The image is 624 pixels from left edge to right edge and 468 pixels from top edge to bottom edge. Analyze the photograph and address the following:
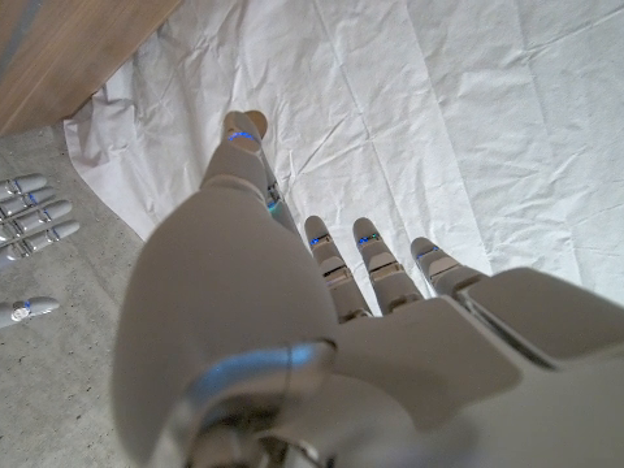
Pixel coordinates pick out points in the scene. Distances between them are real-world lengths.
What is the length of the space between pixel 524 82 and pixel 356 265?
1.360ft

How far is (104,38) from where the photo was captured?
502mm

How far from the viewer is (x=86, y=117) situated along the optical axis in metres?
0.702

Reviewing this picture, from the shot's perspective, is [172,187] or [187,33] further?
[172,187]

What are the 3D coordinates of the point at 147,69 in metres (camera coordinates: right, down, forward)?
(-0.381, -0.348, 0.645)

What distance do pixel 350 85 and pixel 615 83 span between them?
1.161ft

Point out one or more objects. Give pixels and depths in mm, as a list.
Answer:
- white backdrop cloth [490,117]: 495 mm

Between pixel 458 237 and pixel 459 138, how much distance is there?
176 mm

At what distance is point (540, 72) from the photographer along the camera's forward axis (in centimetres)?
45.4

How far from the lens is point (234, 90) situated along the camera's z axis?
0.581m

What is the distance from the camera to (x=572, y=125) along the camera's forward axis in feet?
1.547

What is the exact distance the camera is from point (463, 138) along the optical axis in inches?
20.47

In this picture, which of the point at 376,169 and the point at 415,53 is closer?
the point at 415,53

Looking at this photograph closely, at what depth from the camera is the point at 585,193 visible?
1.658 feet

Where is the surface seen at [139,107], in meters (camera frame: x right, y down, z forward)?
(-0.436, -0.293, 0.698)

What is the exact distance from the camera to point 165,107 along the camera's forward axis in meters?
0.667

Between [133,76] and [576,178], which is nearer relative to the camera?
[576,178]

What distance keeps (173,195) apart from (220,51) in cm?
36.8
